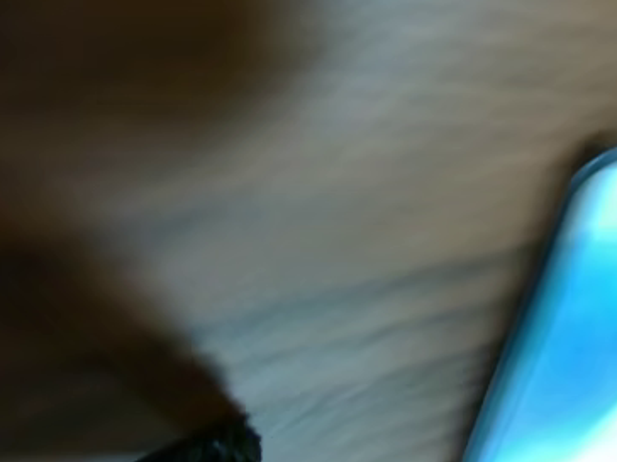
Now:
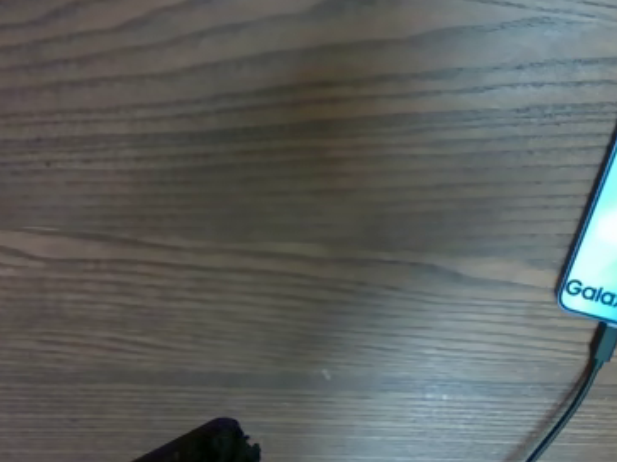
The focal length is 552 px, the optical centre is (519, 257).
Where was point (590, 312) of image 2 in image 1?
out of view
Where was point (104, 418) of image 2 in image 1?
out of view
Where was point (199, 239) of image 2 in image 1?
out of view
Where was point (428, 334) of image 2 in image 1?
out of view
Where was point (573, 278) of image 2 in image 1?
out of view
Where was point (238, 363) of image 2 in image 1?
out of view
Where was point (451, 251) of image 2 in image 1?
out of view
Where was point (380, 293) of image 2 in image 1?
out of view
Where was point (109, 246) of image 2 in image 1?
out of view
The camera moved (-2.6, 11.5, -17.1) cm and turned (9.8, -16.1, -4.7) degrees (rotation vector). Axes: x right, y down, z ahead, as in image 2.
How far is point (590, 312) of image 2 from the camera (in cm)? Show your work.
Match in image 1: out of view, so can't triangulate
Estimated depth ≈ 30.5 cm
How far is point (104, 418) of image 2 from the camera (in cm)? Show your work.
Match in image 1: out of view, so can't triangulate
Estimated depth ≈ 29.1 cm
